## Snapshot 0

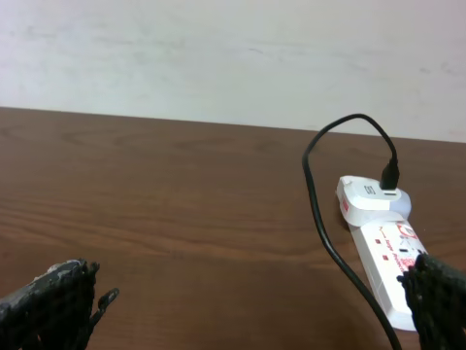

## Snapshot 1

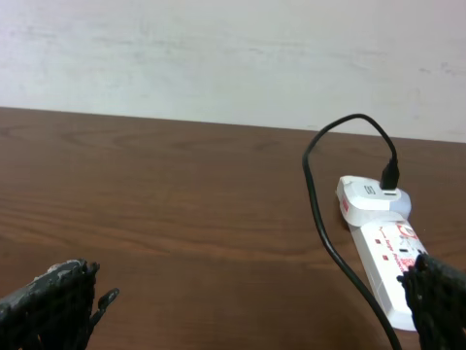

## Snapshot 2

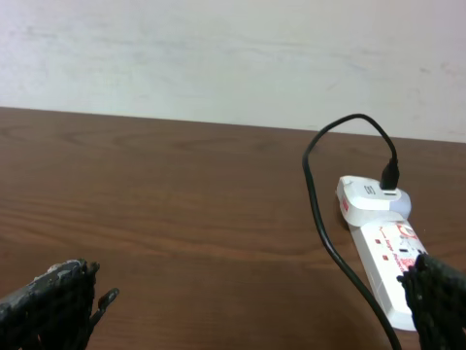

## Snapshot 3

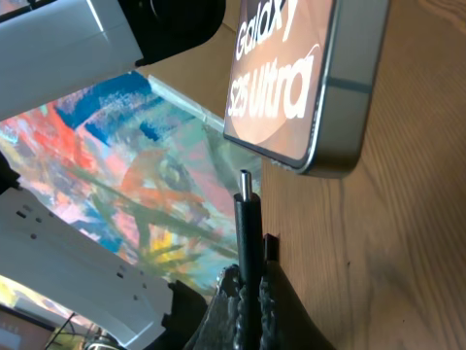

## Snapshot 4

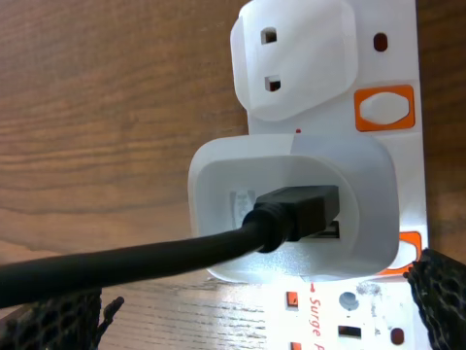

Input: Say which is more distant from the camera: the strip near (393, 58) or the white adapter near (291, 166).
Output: The strip
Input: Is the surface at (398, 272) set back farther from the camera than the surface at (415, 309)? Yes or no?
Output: Yes
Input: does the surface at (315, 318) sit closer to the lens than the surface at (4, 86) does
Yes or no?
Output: Yes
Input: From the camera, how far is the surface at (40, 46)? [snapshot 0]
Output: About 0.560 meters
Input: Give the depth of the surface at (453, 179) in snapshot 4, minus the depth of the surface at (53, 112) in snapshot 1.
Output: -0.489 meters
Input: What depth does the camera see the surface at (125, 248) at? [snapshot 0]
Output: About 0.324 meters
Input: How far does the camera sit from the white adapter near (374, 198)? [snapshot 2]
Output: About 0.326 meters
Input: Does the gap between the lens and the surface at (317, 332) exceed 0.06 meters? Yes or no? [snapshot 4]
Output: Yes
